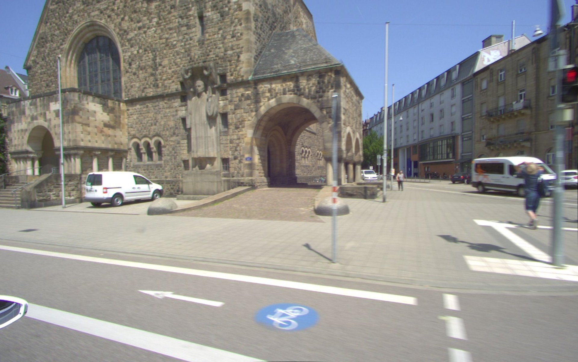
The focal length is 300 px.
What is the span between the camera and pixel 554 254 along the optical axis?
19.3 feet

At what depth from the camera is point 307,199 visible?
14.2 meters

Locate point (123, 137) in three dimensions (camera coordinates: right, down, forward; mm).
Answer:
(-11934, -3386, 21253)

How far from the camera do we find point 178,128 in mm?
19797

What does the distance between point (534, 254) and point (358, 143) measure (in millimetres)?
15525

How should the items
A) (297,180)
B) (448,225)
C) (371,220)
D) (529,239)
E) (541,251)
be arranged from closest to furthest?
1. (541,251)
2. (529,239)
3. (448,225)
4. (371,220)
5. (297,180)

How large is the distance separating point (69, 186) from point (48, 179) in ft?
3.79

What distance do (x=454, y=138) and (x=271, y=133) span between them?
42.7 m

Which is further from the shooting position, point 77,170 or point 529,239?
point 77,170

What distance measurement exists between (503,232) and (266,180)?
13482 millimetres

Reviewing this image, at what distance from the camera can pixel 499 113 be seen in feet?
131

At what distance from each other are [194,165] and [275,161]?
19.3 feet

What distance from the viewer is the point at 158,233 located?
8.41 meters

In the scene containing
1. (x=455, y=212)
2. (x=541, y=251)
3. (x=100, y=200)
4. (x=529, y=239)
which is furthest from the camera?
(x=100, y=200)

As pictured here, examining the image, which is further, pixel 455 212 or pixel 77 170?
pixel 77 170

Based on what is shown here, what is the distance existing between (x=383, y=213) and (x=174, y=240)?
23.6 ft

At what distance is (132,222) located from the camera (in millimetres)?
10473

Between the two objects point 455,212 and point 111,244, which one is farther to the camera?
point 455,212

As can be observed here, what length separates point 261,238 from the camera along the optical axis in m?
7.55

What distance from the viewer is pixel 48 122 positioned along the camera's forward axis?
19338 mm

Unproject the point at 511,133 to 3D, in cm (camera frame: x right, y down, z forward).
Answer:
(2826, -654, 3769)

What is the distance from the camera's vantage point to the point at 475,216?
401 inches

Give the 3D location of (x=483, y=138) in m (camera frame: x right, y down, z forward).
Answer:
(29.01, -6.81, 44.07)
